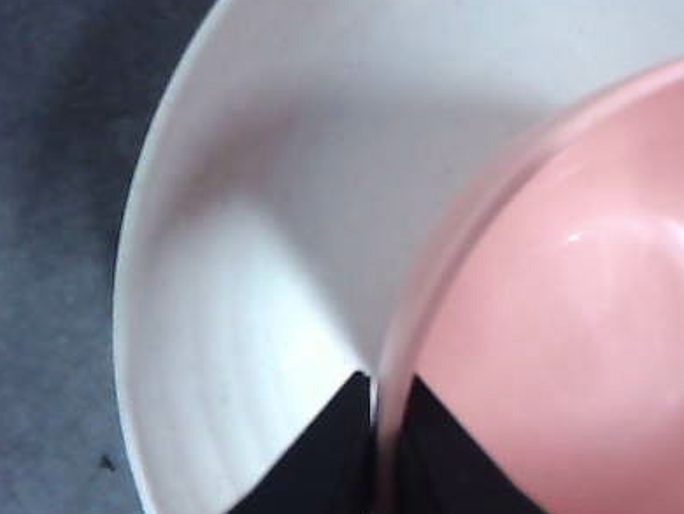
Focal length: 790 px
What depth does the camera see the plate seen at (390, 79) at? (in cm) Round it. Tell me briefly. The plate seen at (390, 79) appears at a camera distance of 16 centimetres.
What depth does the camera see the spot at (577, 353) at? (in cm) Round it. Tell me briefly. The spot at (577, 353) appears at a camera distance of 16 centimetres.
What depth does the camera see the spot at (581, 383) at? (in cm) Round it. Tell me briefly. The spot at (581, 383) appears at a camera distance of 16 centimetres.
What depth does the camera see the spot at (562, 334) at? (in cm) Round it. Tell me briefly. The spot at (562, 334) appears at a camera distance of 16 centimetres.
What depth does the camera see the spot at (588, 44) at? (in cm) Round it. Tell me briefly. The spot at (588, 44) appears at a camera distance of 16 centimetres.
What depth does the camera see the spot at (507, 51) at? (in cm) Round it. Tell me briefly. The spot at (507, 51) appears at a camera distance of 16 centimetres.
